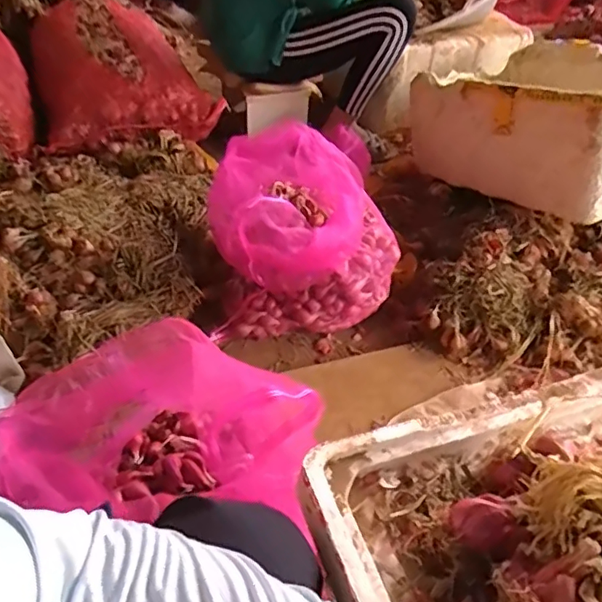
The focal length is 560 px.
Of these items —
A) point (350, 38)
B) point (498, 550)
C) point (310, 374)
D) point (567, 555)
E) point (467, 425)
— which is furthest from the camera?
point (350, 38)

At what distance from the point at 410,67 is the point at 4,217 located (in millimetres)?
1180

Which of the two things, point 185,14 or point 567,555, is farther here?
point 185,14

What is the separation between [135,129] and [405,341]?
0.813 m

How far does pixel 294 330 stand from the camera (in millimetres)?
1140

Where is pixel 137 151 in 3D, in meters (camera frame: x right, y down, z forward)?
(-0.397, -0.362, 1.347)

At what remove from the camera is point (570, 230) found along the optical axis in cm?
130.3

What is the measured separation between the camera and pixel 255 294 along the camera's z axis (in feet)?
3.556

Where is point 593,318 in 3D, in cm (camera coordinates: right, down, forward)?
(57.1, 3.5, 108.6)

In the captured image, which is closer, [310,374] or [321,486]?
[321,486]

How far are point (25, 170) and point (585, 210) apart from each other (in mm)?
1230

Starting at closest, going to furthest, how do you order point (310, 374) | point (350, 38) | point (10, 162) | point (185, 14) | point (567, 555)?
point (567, 555)
point (310, 374)
point (10, 162)
point (350, 38)
point (185, 14)

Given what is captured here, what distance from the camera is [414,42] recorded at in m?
1.604

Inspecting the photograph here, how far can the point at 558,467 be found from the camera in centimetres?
37.8

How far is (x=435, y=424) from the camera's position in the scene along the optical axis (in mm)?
494

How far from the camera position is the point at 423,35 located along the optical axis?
161.3 centimetres

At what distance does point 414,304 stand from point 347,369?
19.8cm

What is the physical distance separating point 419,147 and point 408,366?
734 millimetres

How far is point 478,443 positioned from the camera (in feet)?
1.665

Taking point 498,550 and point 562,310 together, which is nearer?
point 498,550

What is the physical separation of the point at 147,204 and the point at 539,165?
87.6 centimetres

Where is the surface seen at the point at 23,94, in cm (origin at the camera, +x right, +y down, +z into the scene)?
(-77.8, -58.0, 155.9)

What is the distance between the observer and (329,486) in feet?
1.444
